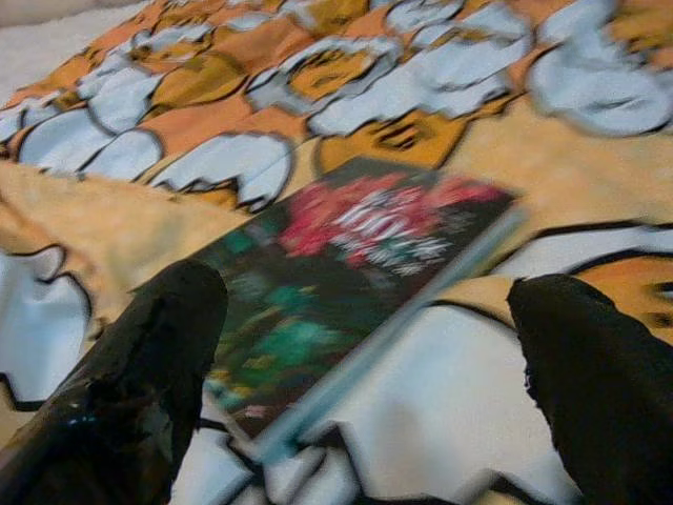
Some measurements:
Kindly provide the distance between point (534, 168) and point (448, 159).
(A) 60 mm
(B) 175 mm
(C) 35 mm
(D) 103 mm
A
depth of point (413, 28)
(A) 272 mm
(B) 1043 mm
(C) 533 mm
C
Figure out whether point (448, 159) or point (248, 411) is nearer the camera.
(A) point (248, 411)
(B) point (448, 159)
A
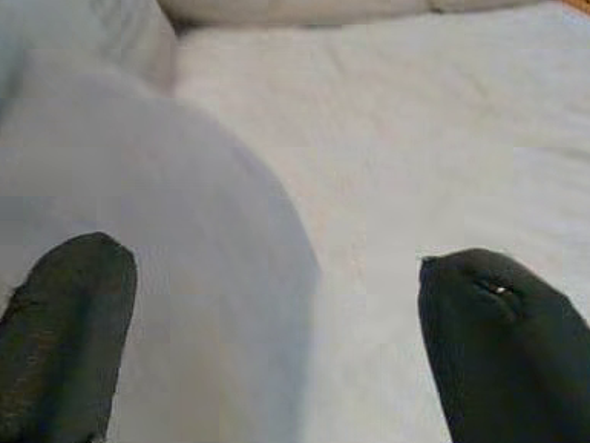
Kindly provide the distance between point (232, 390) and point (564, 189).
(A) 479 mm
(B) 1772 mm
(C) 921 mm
A
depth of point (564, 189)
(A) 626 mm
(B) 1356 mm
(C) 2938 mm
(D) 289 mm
A
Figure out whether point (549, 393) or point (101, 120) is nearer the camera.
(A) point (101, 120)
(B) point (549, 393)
B
